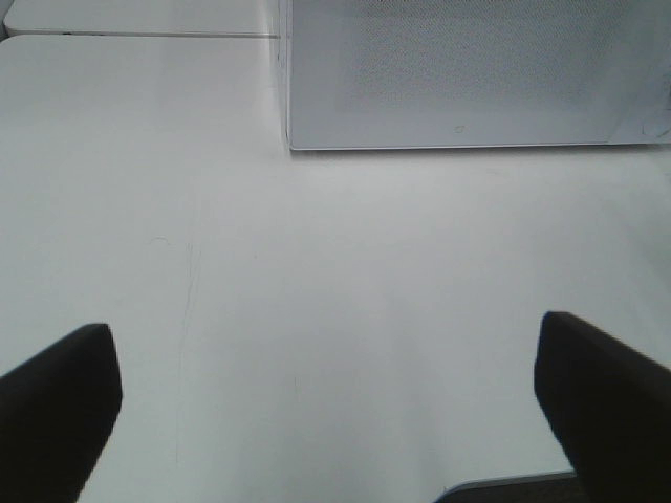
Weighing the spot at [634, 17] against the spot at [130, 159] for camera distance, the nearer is the spot at [634, 17].
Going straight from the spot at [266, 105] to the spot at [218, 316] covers 292 mm.
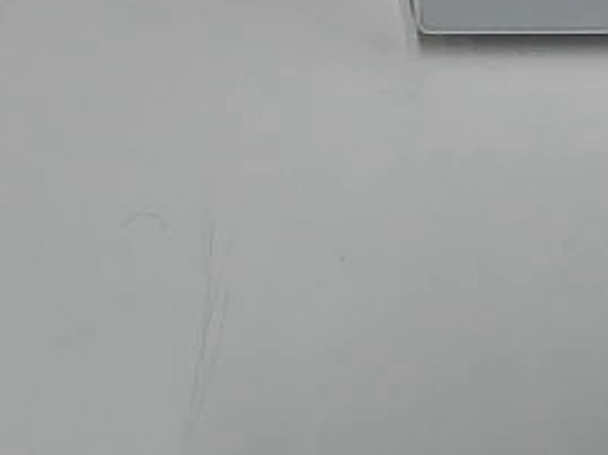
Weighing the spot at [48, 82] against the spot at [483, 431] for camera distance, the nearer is the spot at [483, 431].
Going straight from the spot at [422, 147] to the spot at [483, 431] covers 148 mm.
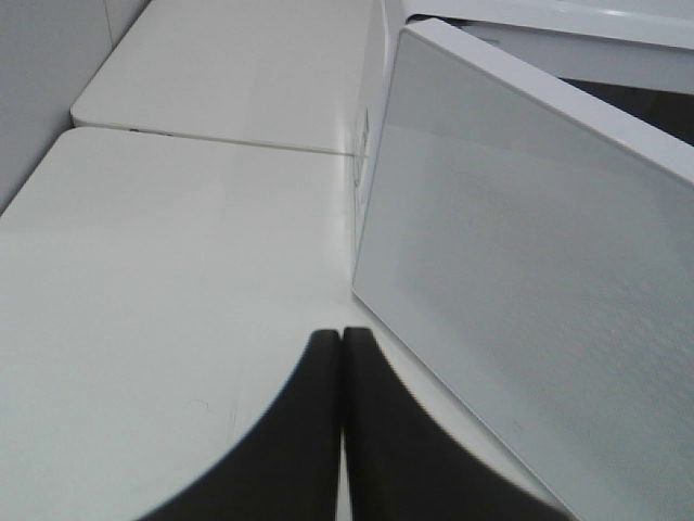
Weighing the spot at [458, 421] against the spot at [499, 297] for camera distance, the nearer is the spot at [499, 297].
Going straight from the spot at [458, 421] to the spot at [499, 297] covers 127 mm.
